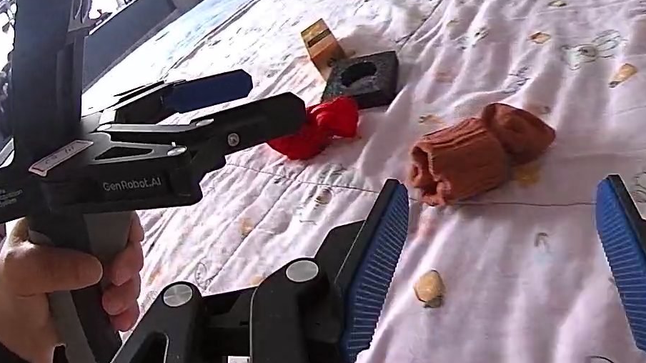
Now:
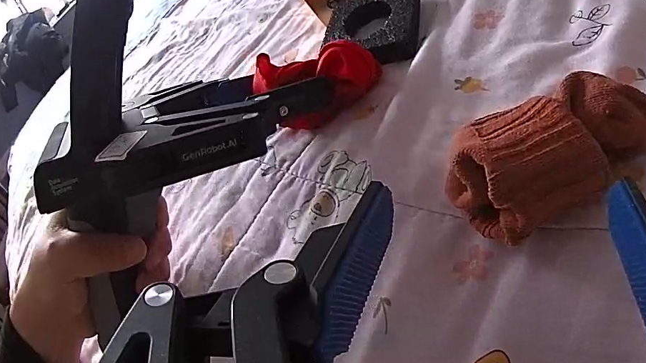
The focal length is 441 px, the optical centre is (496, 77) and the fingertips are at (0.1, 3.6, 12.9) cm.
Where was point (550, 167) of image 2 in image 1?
[468, 153]
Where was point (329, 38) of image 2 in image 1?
[328, 88]
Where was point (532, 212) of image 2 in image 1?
[456, 182]
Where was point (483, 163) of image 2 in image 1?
[427, 151]
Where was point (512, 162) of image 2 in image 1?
[445, 150]
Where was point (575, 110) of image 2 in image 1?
[488, 124]
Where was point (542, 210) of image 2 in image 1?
[463, 181]
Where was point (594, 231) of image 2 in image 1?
[501, 205]
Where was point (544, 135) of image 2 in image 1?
[466, 136]
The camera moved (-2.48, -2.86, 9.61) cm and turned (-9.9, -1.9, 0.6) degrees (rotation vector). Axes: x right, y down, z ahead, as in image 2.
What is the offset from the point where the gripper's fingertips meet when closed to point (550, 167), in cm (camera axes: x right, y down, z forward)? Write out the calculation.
Same point in image 1: (468, 153)
Lens distortion: small
Corrected for the turn = (468, 153) rotated by (9.9, 1.9, -0.6) degrees = (483, 76)
Parallax in y = 76 - 167 = -91 px
Pixels from centre = 76 - 77 = -1 px
Depth = (focal length * move down - pixels from centre * move ahead) / parallax = (441 * (-2.86) - (-1) * 9.61) / (-91) = (-1261.26 - (-9.61)) / (-91) = -1251.65 / (-91) = 13.8 cm
Right of the camera = (x - centre x) * depth / focal length = (550 - 496) * 13.8 / 441 = 1.7 cm
Down from the camera = (y - centre y) * depth / focal length = (167 - 77) * 13.8 / 441 = 2.8 cm
Offset = (right, down, depth) - fingertips = (1.7, 2.8, 13.8) - (0.1, 3.6, 12.9) = (1.6, -0.8, 0.9) cm
Would the fingertips close on that exact spot? maybe
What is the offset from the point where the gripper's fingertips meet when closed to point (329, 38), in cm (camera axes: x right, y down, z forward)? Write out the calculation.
Same point in image 1: (328, 88)
Lens distortion: too large to triangulate
Depth by eye ~ 29.2 cm
Right of the camera ~ -11.8 cm
Down from the camera ~ -2.8 cm
Offset = (right, down, depth) - fingertips = (-11.8, -2.8, 29.2) - (0.1, 3.6, 12.9) = (-11.9, -6.4, 16.3) cm
Would the fingertips close on that exact spot? no
